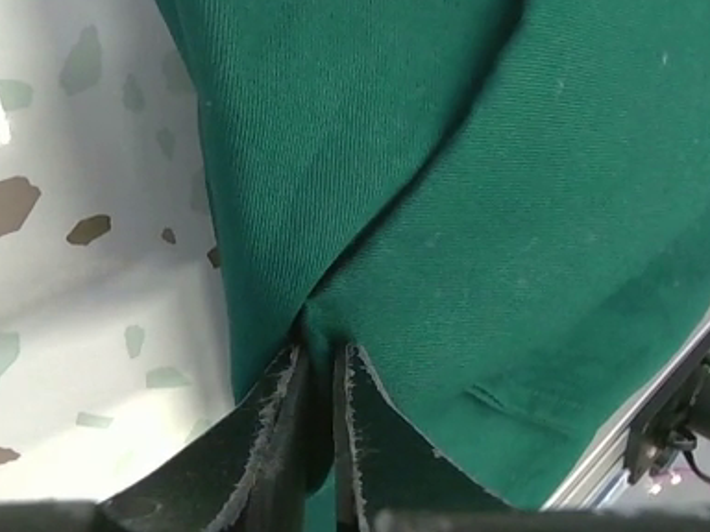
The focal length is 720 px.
<question>The spot at 609,274 is less than 8 cm from camera, true? Answer in JSON.</question>
<answer>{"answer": false}</answer>
<question>Depth reading at the spot at 367,300? In cm, please. No need to be exact. Answer in JSON.</question>
<answer>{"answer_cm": 15}</answer>
<question>Which of these two is further from the camera: the spot at 707,342, the spot at 233,150? Answer in JSON.</question>
<answer>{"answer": "spot at 707,342"}</answer>
<question>Range to the spot at 614,176? In cm, please. No need to be exact. Answer in JSON.</question>
<answer>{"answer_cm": 18}</answer>
<question>What distance is the spot at 494,222 from the camera at? In cm, please. No need to be exact. Answer in JSON.</question>
<answer>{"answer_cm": 16}</answer>
<question>Camera distance of the spot at 391,462? In cm, please. No need to be exact. Answer in JSON.</question>
<answer>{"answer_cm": 9}</answer>
